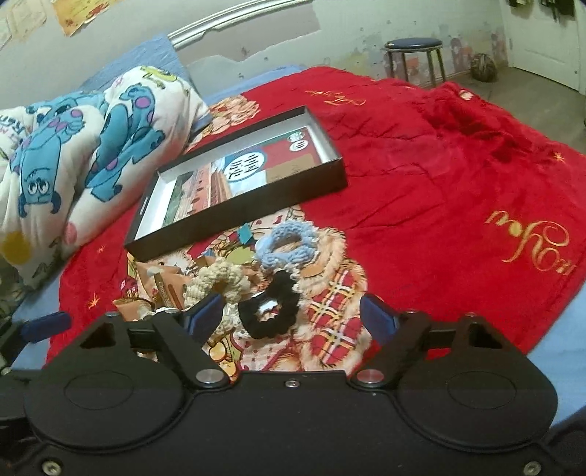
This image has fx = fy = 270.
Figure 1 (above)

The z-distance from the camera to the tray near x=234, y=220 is thirty-three centimetres.
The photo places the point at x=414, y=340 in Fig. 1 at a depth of seven centimetres.
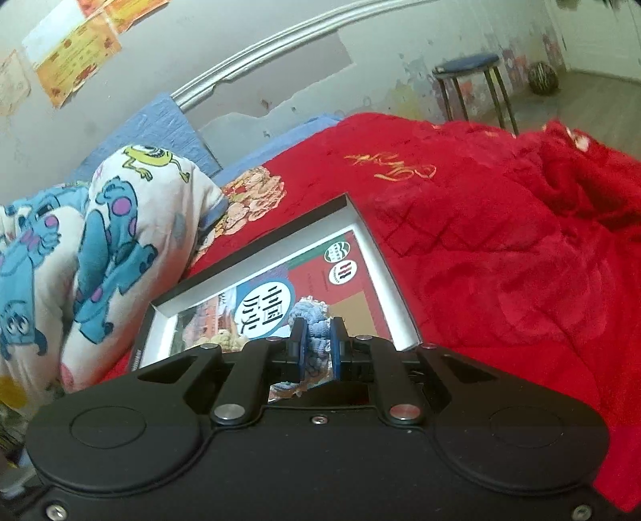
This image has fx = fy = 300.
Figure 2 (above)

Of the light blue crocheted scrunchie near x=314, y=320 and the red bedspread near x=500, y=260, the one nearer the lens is the light blue crocheted scrunchie.
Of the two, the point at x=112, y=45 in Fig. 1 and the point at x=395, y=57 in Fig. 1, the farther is the point at x=395, y=57 in Fig. 1.
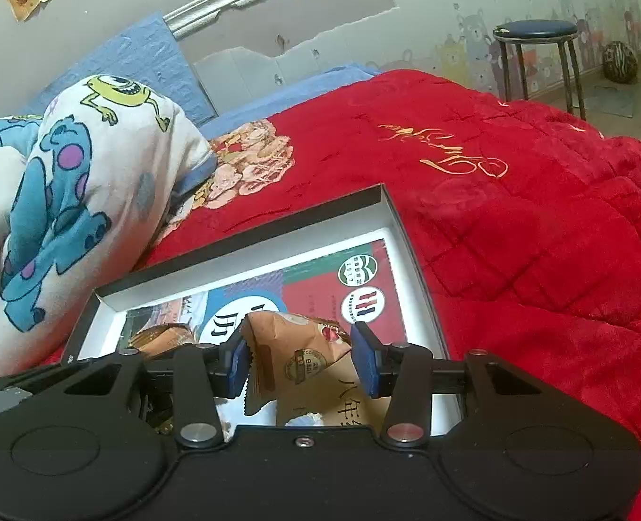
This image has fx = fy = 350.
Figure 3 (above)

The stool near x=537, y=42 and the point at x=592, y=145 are seventy-seven centimetres apart.
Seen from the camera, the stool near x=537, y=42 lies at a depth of seventy-two centimetres.
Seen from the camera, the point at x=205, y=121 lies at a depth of ninety-eight centimetres.
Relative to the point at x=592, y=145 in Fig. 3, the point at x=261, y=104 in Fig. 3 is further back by fifty-three centimetres.
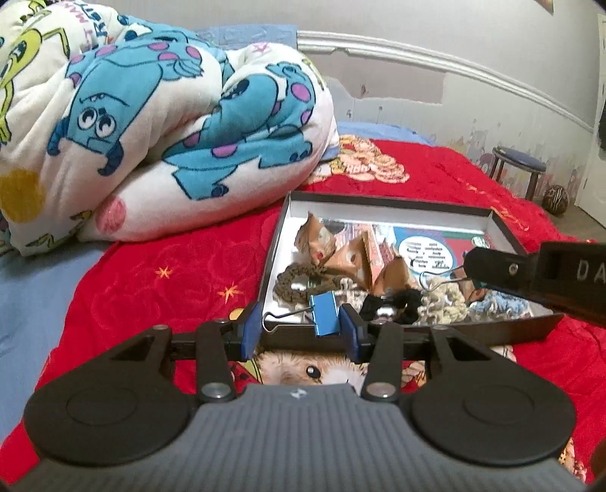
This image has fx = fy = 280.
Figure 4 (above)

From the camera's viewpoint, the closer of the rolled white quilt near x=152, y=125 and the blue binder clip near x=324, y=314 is the blue binder clip.
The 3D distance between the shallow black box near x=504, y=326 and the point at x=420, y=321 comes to nine centimetres.
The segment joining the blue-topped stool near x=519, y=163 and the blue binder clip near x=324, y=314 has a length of one hundred twenty-eight centimetres.
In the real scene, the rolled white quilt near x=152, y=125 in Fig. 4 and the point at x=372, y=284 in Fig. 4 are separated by thirty-three centimetres, point to point.
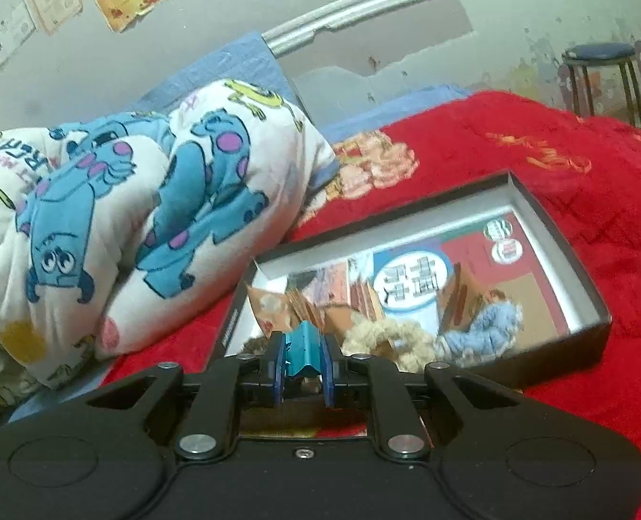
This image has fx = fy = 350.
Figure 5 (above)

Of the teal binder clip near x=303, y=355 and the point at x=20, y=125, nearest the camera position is the teal binder clip near x=303, y=355.
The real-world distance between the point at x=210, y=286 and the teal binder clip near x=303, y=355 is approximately thirty-five centimetres.
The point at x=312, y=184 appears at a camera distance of fifty-nine centimetres.
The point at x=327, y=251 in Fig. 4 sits twenty-nine centimetres from the camera.
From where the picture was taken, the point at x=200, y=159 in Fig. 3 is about fifty-one centimetres away.
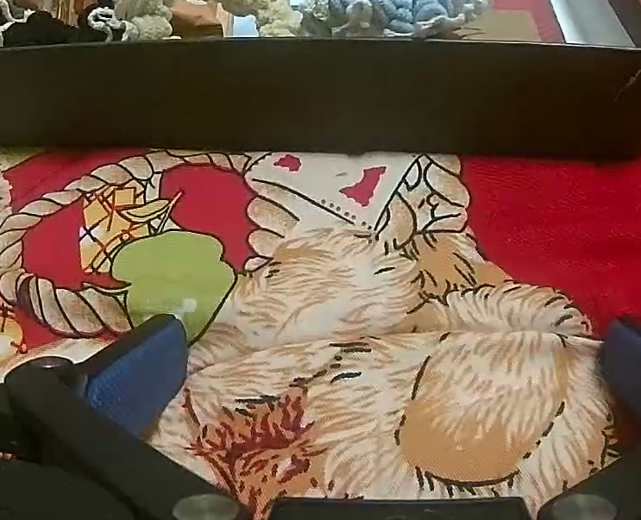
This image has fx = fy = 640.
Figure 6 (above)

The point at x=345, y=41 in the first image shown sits one hundred nineteen centimetres from the camera.
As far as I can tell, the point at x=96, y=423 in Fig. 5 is five centimetres from the camera.
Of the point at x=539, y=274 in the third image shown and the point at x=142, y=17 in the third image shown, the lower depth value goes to the point at x=539, y=274 in the third image shown.
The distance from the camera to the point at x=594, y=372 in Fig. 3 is thirteen centimetres.
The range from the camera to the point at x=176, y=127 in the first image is fifty-three centimetres.
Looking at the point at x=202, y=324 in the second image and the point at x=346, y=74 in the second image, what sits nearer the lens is the point at x=202, y=324 in the second image.
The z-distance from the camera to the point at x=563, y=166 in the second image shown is twenty centimetres.
